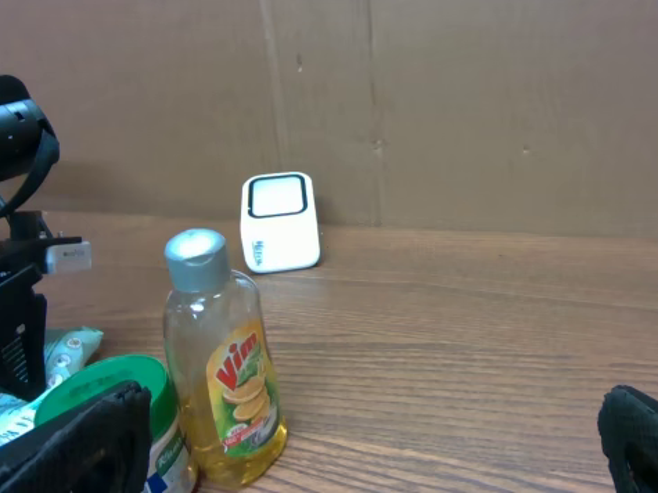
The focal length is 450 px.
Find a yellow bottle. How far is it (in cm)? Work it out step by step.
Position in the image: (219, 363)
Edge pixels: (170, 367), (266, 347)
Size in pixels = sqrt((266 - 170)**2 + (367 - 347)**2) = 98 px
Physical size ~ 5.4 cm
Depth = focal length * physical size / size in pixels = 450 * 5.4 / 98 = 24.8 cm
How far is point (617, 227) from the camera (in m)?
0.572
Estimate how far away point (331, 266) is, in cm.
55.2
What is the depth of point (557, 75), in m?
0.514
